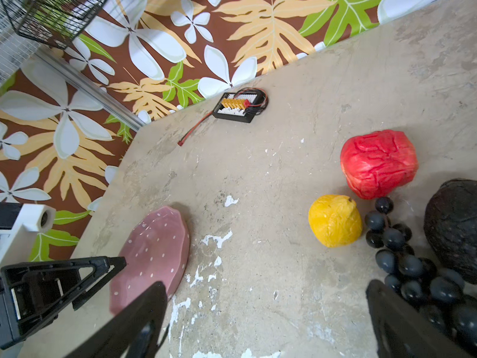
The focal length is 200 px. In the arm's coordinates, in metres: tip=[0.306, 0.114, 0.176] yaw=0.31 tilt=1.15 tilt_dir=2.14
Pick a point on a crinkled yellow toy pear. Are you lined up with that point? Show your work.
Crinkled yellow toy pear: pixel (334, 213)
Going straight down, the gripper lands at: (341, 315)
Error right in the picture: about 0.021 m (measured in the arm's xy plane; from this camera angle, the point appears left of the landing spot)
Error up in the picture: about 0.082 m
Picture right, in the arm's axes = (cos(yaw), sin(yaw)) = (cos(0.31), sin(0.31)) = (0.952, 0.305)
Picture up, in the arm's axes = (-sin(yaw), cos(yaw)) = (-0.305, 0.952)
Move = error right * picture right + error up * picture up = 0.021 * (0.952, 0.305) + 0.082 * (-0.305, 0.952) = (-0.005, 0.084) m
Target = tip + move = (0.306, 0.114) + (-0.005, 0.084) = (0.301, 0.198) m
Distance to move = sqrt((-0.005)^2 + 0.084^2) = 0.084 m
Lined up (within 0.02 m)? 0.084 >= 0.02, so no
